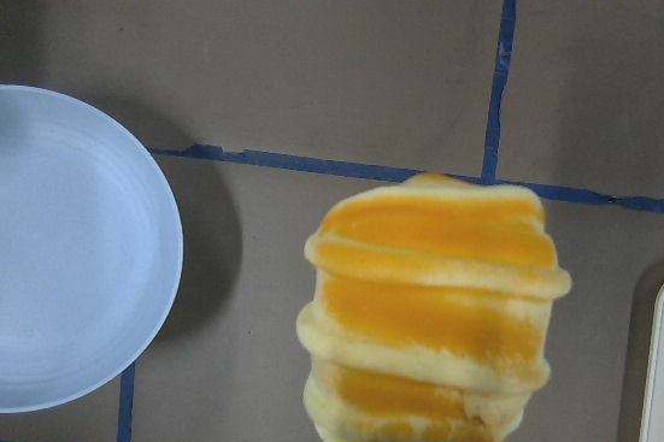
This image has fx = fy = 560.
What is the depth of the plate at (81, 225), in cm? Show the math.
True size ~ 19.6 cm
Edge pixels: (81, 102), (81, 395)
Size in the image = 395 - 102 = 293 px
Depth = focal length * true size / size in the image = 560 * 19.6 / 293 = 37.5 cm
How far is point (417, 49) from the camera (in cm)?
38.9
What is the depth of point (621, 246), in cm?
40.5
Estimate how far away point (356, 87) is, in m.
0.393
